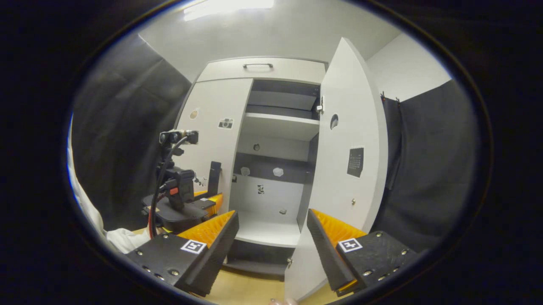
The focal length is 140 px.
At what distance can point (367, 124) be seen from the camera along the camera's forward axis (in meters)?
0.134

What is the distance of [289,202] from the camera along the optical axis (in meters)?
0.649

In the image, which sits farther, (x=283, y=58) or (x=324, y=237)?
(x=283, y=58)

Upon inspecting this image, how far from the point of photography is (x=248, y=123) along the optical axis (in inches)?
19.14

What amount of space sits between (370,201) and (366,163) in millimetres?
52

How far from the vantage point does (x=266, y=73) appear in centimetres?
41.0

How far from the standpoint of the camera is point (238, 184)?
0.682m

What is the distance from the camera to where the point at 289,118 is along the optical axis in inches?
15.38

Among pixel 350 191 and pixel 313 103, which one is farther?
pixel 313 103

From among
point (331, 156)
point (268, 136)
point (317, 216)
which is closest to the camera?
point (317, 216)

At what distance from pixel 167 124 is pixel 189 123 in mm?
645

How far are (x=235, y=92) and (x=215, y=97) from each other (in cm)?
7.5

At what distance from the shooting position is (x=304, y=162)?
669mm

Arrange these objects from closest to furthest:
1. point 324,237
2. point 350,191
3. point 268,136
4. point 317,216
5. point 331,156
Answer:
point 324,237 → point 317,216 → point 350,191 → point 331,156 → point 268,136

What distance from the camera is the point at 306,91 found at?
456mm

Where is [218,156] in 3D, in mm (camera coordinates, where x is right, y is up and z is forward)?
(-159, -1, 378)

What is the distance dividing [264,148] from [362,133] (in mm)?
567

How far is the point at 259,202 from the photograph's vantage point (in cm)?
65.9

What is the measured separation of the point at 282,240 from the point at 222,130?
1.470 feet

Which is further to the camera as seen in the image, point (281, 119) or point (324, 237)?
point (281, 119)

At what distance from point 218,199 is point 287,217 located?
44.5cm

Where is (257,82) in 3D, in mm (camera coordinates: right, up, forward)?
(-56, 309, 439)

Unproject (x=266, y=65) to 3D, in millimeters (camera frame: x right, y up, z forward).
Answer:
(-23, 393, 417)
